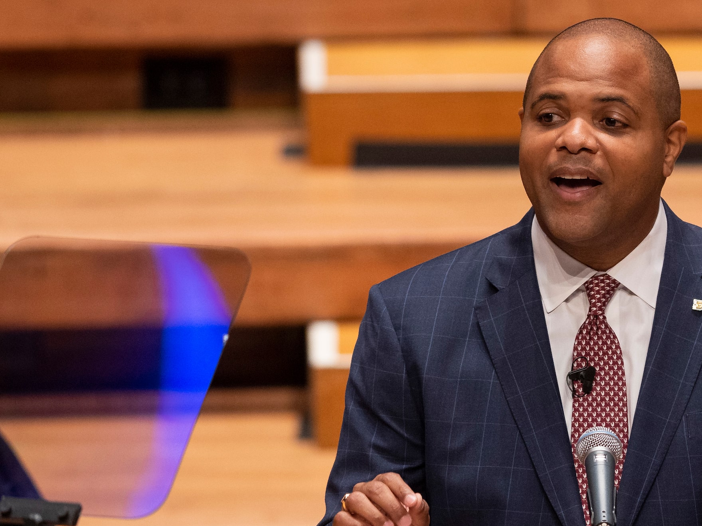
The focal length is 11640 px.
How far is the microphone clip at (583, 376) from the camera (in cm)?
1191.9
